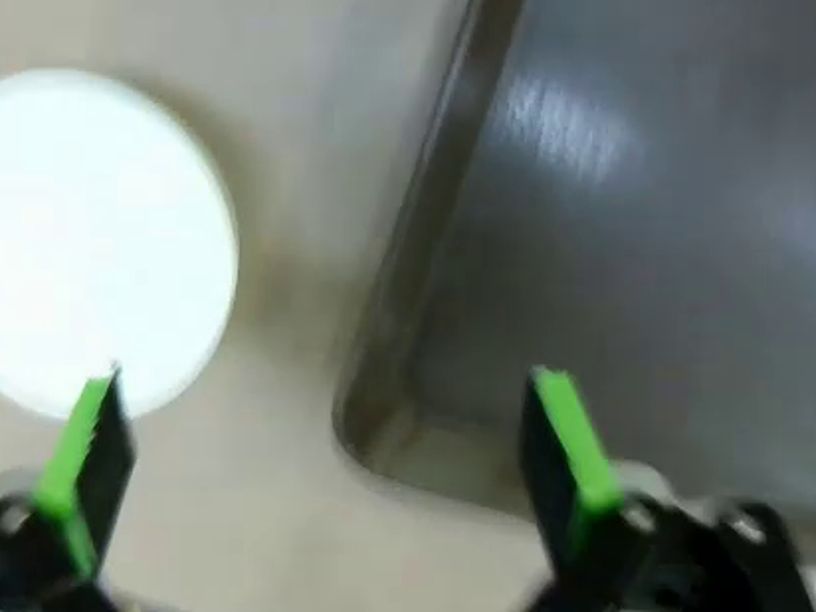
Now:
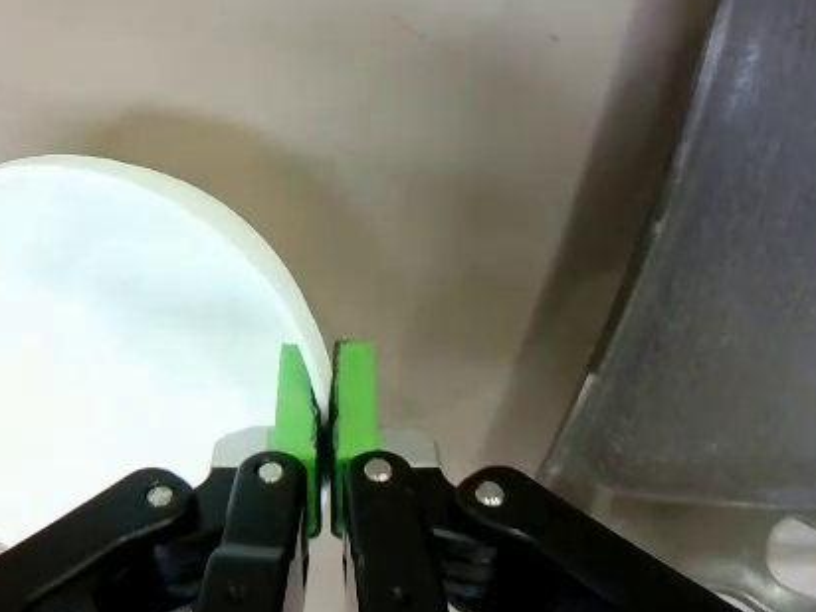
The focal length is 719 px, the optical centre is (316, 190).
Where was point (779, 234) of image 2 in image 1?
[527, 230]
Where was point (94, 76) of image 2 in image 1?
[66, 83]
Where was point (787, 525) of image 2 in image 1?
hidden
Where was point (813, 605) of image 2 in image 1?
hidden
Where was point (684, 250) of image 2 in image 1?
[448, 234]
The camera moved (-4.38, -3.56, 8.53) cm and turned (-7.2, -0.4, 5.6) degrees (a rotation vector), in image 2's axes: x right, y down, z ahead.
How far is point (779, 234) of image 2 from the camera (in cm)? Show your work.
Match in image 1: (527, 230)
Lens distortion: too large to triangulate
Estimated depth ≈ 15.9 cm
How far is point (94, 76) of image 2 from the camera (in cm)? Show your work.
Match in image 1: (66, 83)
Lens distortion: too large to triangulate
Estimated depth ≈ 16.9 cm
